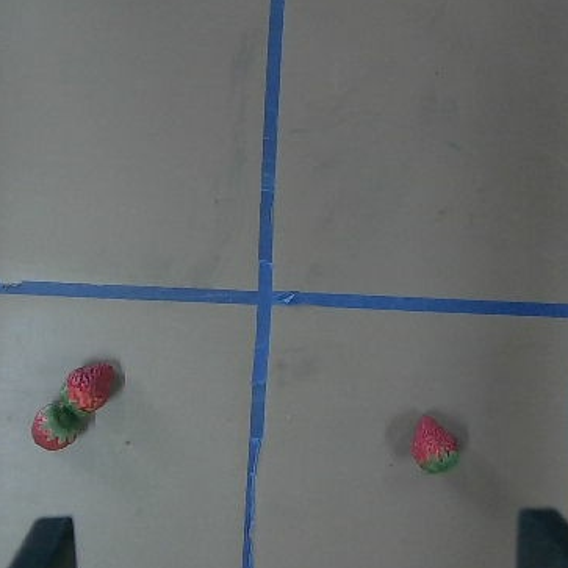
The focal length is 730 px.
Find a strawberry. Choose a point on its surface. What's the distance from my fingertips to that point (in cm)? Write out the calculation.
Where the fingertips would meet: at (292, 530), depth ≈ 16.0 cm
Strawberry: at (434, 445), depth ≈ 49.5 cm
Ahead = object depth - fingertip depth = 49.5 - 16.0 = 33.5 cm
Right of the fingertips ≈ 12.2 cm
Down from the fingertips ≈ 6.2 cm
Straight-line distance = √(ahead² + right² + down²) = √(33.5² + 12.2² + 6.2²) = 36.2 cm
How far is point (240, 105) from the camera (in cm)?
50.9
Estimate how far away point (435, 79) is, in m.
0.508
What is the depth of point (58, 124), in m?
0.510
